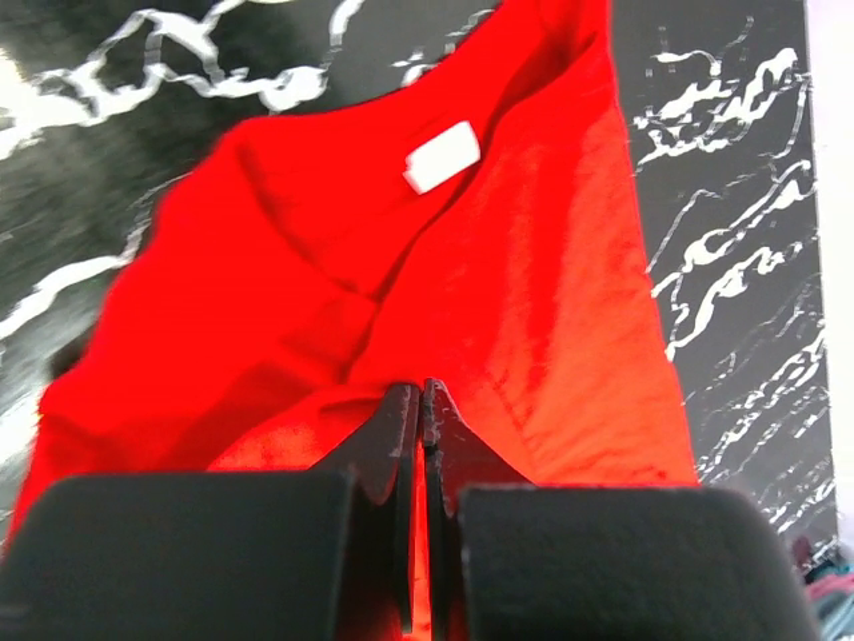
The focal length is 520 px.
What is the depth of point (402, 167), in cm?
19.5
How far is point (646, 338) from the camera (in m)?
0.295
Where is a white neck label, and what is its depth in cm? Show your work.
Pixel: (442, 155)
Opposite edges: (407, 179), (475, 137)
Size in pixels = sqrt((475 - 407)^2 + (179 - 137)^2) = 80 px
Actual size: about 3.2 cm
Distance = focal length * actual size / size in pixels = 520 * 3.2 / 80 = 20.8 cm
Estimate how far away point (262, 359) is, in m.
0.198
